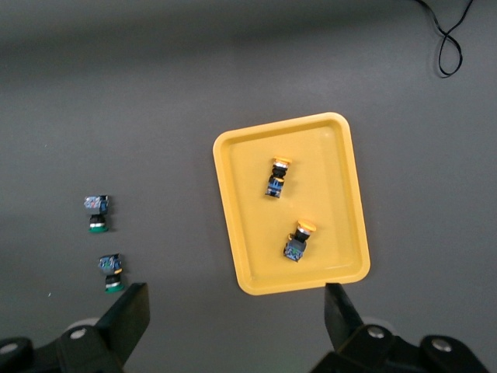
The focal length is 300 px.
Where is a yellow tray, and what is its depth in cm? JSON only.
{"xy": [320, 193], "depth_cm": 60.4}
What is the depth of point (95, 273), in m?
0.676
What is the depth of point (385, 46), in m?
0.563
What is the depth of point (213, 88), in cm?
60.6
